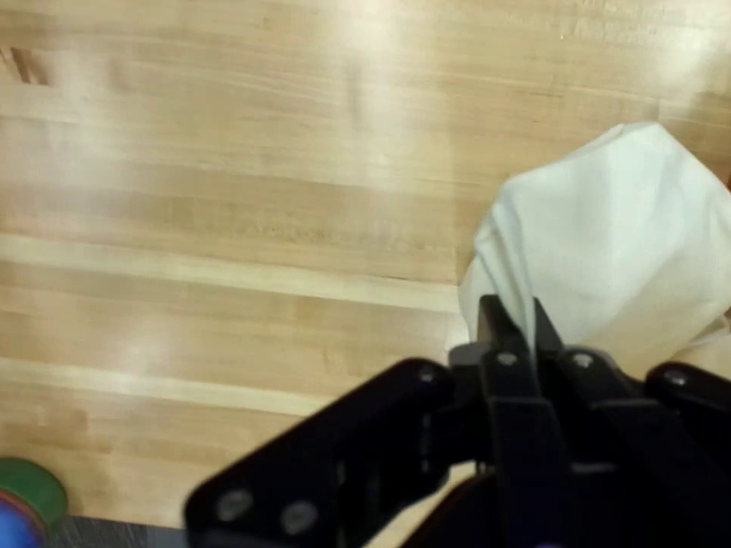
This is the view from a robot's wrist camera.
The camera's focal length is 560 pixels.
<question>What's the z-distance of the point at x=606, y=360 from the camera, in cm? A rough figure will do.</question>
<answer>Close to 12 centimeters.</answer>
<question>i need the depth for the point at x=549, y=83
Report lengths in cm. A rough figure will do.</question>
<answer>Around 41 centimeters.</answer>
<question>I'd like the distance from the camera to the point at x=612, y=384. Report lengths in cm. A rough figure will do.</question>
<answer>The depth is 11 centimeters.</answer>
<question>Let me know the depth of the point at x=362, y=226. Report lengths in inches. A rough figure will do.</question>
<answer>19 inches from the camera.</answer>
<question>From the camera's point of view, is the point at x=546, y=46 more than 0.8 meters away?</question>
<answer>no</answer>
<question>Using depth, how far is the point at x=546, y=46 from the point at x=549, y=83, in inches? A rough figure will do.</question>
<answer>approx 1 inch</answer>
